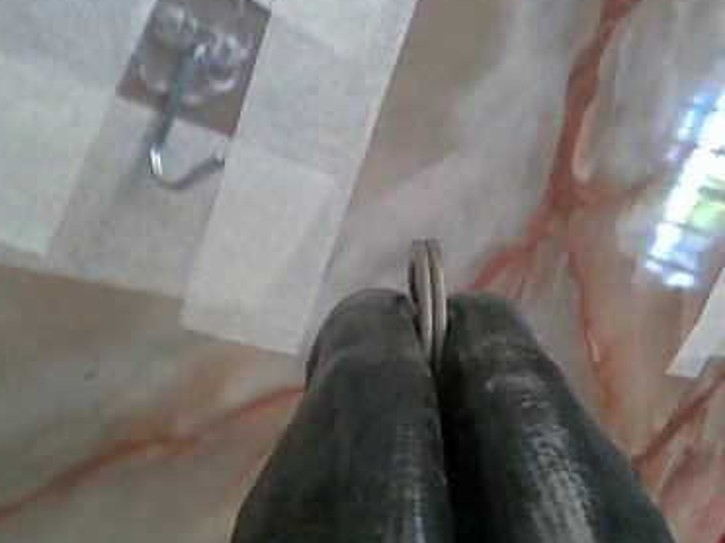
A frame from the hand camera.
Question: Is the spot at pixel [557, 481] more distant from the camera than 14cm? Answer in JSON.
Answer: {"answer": false}

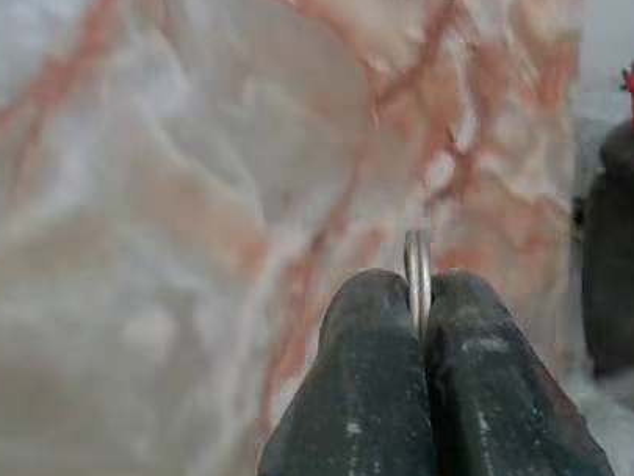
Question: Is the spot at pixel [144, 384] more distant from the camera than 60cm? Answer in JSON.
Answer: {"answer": false}

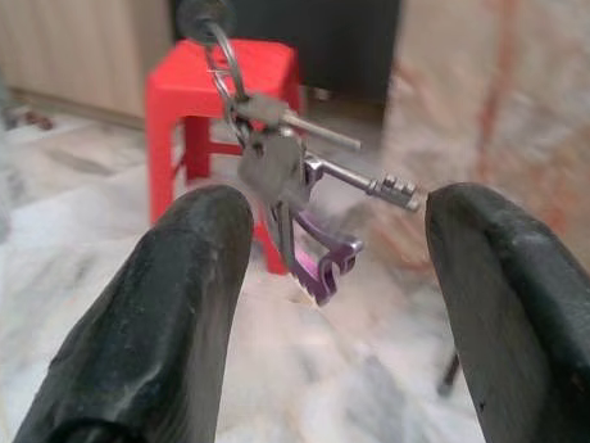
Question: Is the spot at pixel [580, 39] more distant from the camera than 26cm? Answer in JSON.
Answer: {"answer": true}

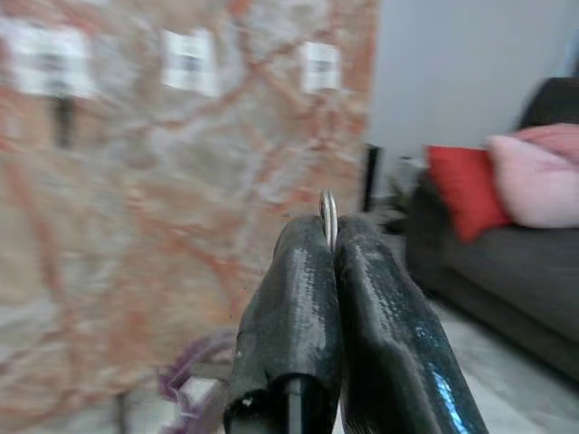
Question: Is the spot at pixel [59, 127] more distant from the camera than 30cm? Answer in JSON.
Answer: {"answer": true}

